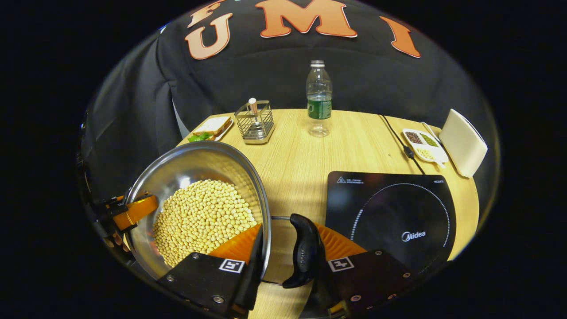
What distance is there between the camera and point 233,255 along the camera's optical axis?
7.0 cm

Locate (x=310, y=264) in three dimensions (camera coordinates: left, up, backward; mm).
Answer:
(-17, -77, -70)

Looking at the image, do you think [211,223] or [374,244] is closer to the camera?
[374,244]

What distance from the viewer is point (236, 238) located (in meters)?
0.098

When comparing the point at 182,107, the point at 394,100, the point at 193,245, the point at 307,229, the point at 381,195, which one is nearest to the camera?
the point at 307,229

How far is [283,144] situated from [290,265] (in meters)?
0.296

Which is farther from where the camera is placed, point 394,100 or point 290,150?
point 394,100

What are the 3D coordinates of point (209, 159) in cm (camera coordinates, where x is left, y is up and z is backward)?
(11.1, 0.5, -18.8)

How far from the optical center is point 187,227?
0.486 feet

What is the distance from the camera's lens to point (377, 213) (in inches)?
5.86

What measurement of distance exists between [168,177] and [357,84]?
66.8 cm

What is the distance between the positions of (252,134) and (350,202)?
0.286 m

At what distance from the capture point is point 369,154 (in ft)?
0.966

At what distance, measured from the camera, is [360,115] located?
44.1 centimetres

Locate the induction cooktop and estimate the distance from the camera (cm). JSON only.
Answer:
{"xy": [390, 217], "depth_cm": 13.9}

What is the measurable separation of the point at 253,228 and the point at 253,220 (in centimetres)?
4.8

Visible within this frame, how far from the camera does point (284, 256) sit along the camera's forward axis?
0.540 feet

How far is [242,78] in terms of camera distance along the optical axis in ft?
1.591
